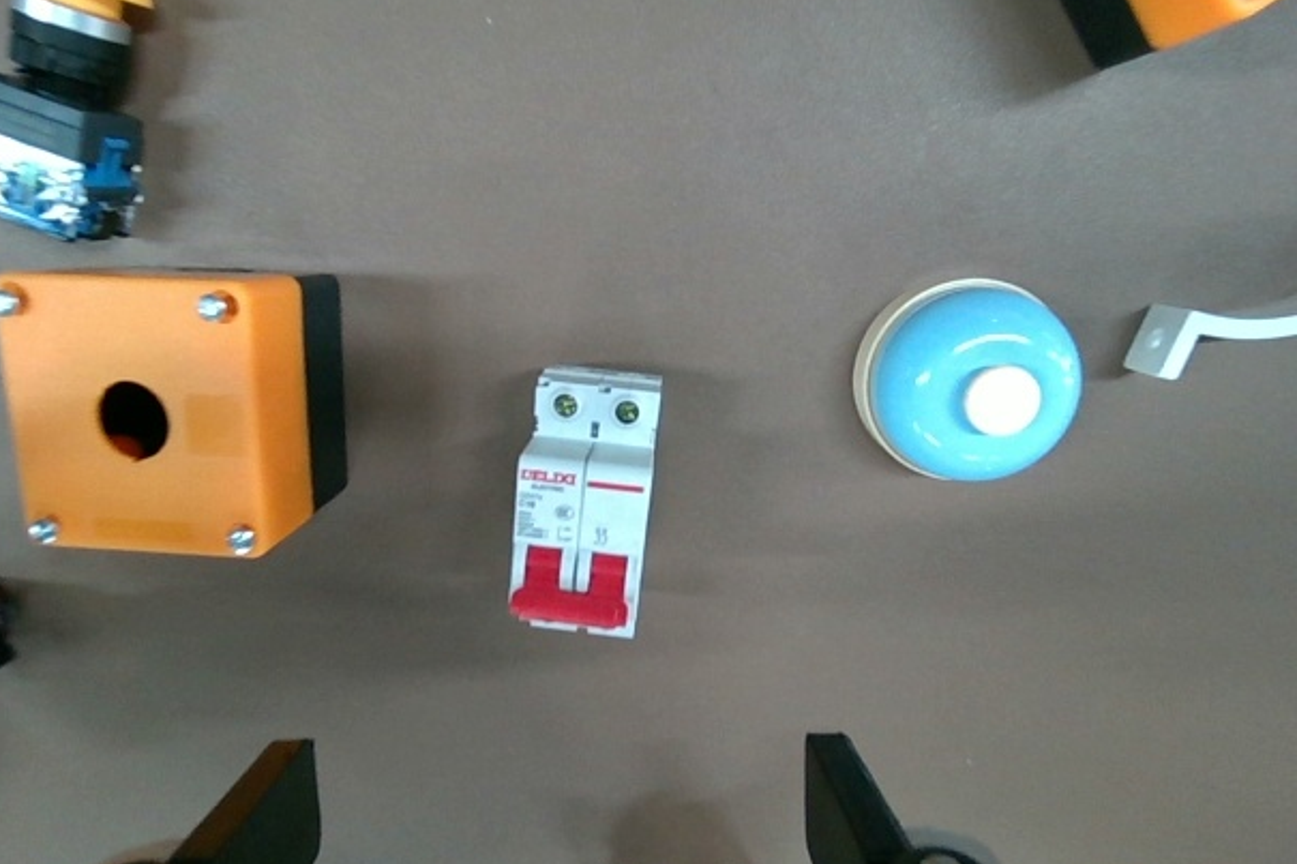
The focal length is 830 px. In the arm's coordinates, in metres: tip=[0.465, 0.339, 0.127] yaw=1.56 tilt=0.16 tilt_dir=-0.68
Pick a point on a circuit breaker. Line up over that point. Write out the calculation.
Circuit breaker: at (584, 477)
Where the gripper would land: (595, 619)
Offset right in the image ≈ -0.003 m
Offset up in the image ≈ 0.038 m
Image right, in the arm's axes = (cos(yaw), sin(yaw)) = (cos(1.56), sin(1.56)) = (0.011, 1.000)
Image up, in the arm's axes = (-sin(yaw), cos(yaw)) = (-1.000, 0.011)
Move = offset right × image right + offset up × image up = -0.003 × (0.011, 1.000) + 0.038 × (-1.000, 0.011) = (-0.038, -0.003) m
Target = tip + move = (0.465, 0.339) + (-0.038, -0.003) = (0.427, 0.336) m
Distance to move = √((-0.038)² + (-0.003)²) = 0.038 m
Lined up to begin with (within 0.02 m)? 0.038 ≥ 0.02, so no
